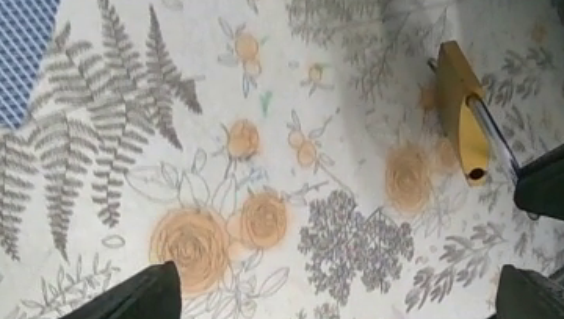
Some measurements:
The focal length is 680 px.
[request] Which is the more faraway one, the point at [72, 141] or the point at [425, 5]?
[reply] the point at [425, 5]
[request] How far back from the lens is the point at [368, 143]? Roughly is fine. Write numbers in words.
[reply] three hundred seventy-one millimetres
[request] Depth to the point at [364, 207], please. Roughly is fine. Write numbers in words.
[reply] three hundred sixty-six millimetres
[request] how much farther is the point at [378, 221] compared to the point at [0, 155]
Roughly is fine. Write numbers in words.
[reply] one hundred seventeen millimetres
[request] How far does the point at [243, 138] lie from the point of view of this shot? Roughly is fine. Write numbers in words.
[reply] three hundred twenty-one millimetres
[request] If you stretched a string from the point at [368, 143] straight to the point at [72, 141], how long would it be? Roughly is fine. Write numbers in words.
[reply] one hundred sixty-two millimetres
